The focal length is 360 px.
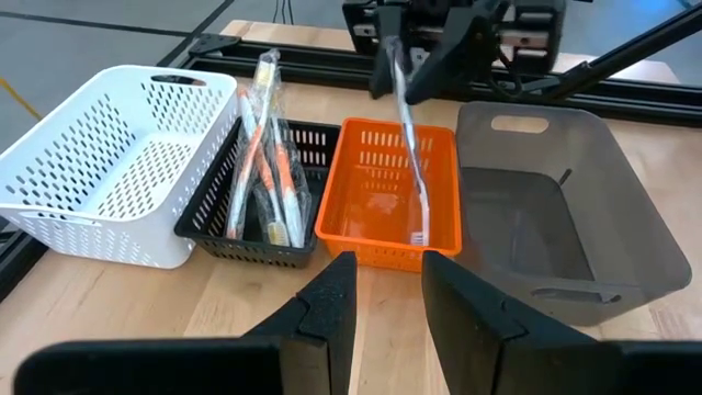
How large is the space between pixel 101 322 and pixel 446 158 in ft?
1.088

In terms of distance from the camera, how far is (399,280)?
1.018 ft

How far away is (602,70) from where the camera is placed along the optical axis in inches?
16.74

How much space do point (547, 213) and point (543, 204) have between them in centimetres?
1.2

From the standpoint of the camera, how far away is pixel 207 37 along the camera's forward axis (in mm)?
546

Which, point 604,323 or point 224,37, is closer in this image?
point 604,323

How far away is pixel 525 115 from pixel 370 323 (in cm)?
25.1

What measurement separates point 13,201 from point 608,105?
64.2 centimetres

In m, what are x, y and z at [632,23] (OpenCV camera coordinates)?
(2.007, -1.278, 2.532)

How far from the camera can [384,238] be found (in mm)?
339

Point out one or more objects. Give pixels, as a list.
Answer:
- wrapped toothbrush [408,144]

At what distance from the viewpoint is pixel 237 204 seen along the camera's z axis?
1.048 feet

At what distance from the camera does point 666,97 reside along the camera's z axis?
0.475 m

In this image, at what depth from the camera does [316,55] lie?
1.735 ft

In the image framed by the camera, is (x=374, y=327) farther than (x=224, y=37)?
No

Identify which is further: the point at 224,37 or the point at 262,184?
the point at 224,37

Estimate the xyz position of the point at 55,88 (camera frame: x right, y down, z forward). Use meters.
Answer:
(-1.726, -0.651, 2.031)

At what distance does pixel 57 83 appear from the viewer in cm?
205.5
